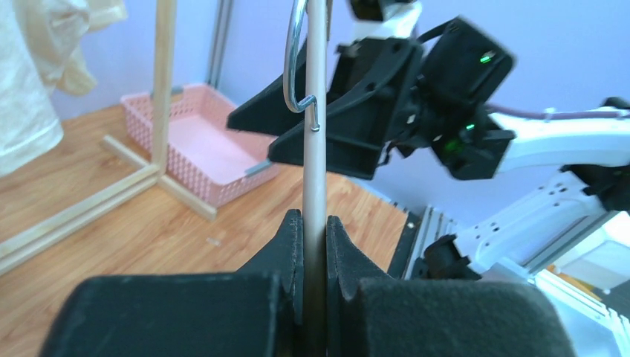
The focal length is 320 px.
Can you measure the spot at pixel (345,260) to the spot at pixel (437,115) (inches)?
Around 10.2 in

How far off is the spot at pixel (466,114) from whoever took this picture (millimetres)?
Around 307 mm

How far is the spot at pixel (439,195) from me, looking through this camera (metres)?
Around 0.848 m

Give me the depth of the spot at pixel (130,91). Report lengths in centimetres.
Around 74.1 cm

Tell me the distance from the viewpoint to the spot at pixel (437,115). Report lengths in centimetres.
Around 31.0 cm

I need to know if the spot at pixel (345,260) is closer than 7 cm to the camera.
No

